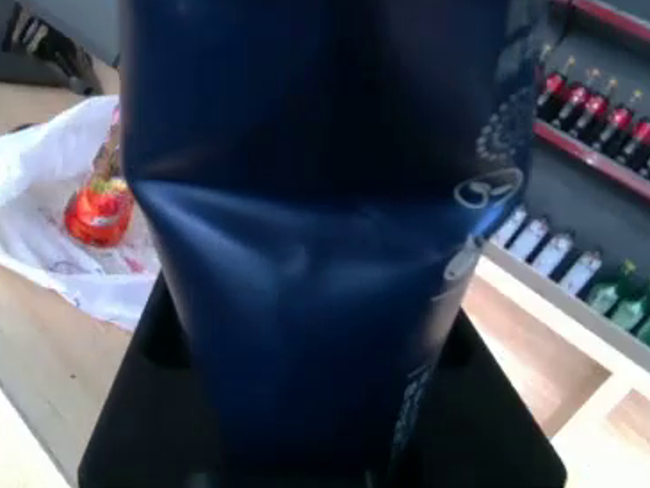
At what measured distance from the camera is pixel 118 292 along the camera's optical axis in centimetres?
49.1

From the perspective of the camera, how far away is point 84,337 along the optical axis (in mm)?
466

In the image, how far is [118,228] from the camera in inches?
23.25

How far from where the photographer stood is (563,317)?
42.2 cm

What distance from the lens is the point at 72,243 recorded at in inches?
22.15

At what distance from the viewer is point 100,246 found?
1.930ft

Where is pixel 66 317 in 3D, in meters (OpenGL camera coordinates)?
(-0.219, -0.063, -0.471)

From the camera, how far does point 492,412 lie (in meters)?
0.08

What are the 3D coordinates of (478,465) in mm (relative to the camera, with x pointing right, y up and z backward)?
(18, -26, -73)

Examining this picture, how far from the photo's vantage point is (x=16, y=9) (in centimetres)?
88.2

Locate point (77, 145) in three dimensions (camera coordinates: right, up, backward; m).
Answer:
(-0.281, 0.112, -0.626)

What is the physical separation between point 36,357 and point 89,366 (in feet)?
0.14

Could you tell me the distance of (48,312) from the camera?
46.1cm

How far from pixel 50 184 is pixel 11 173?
0.08 m
